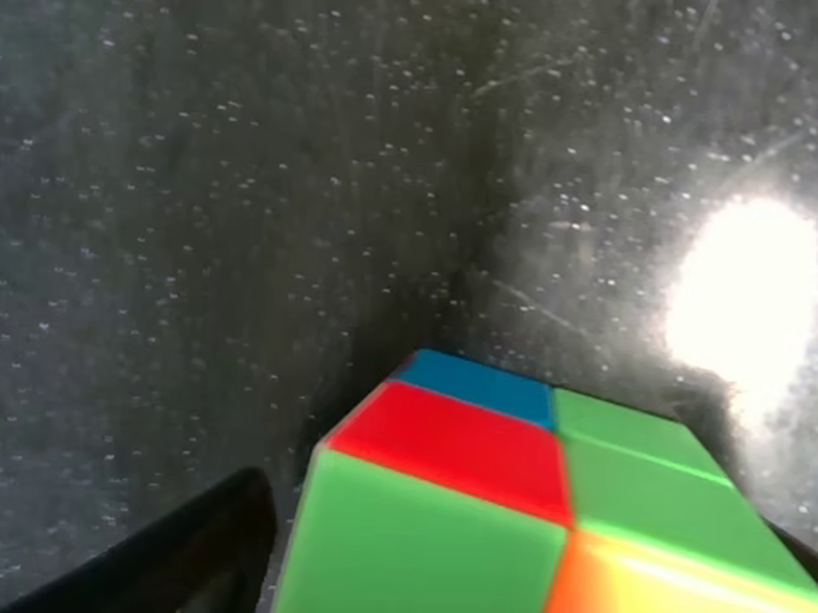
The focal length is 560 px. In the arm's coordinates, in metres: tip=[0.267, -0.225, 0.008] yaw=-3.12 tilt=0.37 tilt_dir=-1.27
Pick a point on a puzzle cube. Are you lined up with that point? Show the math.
Puzzle cube: at (518, 511)
Spot straight below the gripper: (484, 468)
Offset right in the image ≈ 0.008 m
Offset up in the image ≈ 0.015 m (as if seen from straight overhead; perspective puts the point's pixel below the landing spot)
Image right, in the arm's axes = (cos(yaw), sin(yaw)) = (cos(-3.12), sin(-3.12)) = (-1.000, -0.022)
Image up, in the arm's axes = (-sin(yaw), cos(yaw)) = (0.022, -1.000)
Move = offset right × image right + offset up × image up = 0.008 × (-1.000, -0.022) + 0.015 × (0.022, -1.000) = (-0.008, -0.015) m
Target = tip + move = (0.267, -0.225) + (-0.008, -0.015) = (0.259, -0.240) m
Length of the move = √((-0.008)² + (-0.015)²) = 0.017 m
Lined up (within 0.02 m)? 0.017 < 0.02, so yes
